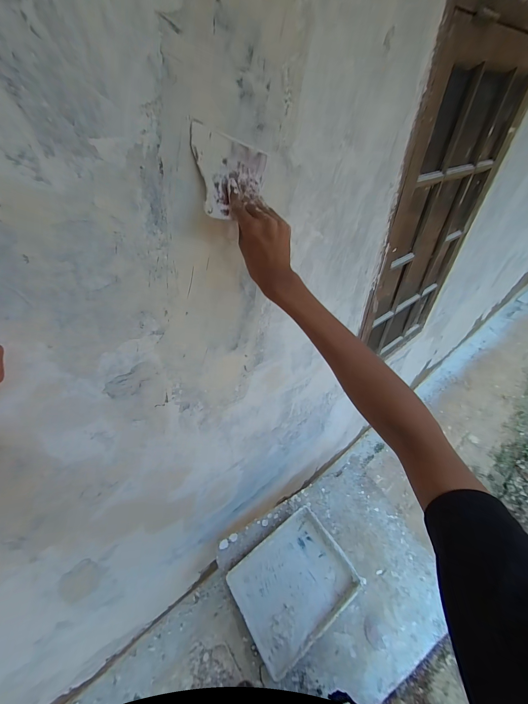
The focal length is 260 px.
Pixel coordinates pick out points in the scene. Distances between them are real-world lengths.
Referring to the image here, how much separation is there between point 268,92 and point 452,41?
1.516 ft

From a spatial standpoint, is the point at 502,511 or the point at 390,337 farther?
the point at 390,337

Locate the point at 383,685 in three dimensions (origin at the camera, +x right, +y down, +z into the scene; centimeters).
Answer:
(34.1, 95.6, 75.0)

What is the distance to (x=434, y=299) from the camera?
127.8 centimetres

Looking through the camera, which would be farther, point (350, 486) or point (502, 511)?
point (350, 486)

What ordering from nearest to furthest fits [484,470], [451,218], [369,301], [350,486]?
[369,301]
[451,218]
[350,486]
[484,470]

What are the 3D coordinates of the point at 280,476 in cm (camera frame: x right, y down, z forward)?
(7.2, 55.1, 115.6)

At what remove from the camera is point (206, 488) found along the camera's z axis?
0.814 meters

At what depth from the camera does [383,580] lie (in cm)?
91.4

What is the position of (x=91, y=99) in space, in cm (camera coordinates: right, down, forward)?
(-16.8, -24.5, 25.4)

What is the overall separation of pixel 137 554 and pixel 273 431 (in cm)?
52.2

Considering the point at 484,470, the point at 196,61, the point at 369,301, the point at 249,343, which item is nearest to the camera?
the point at 196,61

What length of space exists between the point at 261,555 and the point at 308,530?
19.5 cm

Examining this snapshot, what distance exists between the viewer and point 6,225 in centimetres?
26.5

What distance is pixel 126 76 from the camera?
259 millimetres

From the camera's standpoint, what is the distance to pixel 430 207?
788mm

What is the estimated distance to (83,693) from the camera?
105.9cm

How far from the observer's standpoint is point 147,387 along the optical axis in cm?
47.2

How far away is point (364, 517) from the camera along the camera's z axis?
1038 millimetres

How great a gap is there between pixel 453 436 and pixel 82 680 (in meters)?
2.329

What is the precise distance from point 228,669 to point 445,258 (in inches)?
77.99

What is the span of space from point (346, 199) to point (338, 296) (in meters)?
0.234

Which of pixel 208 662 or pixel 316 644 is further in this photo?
pixel 208 662
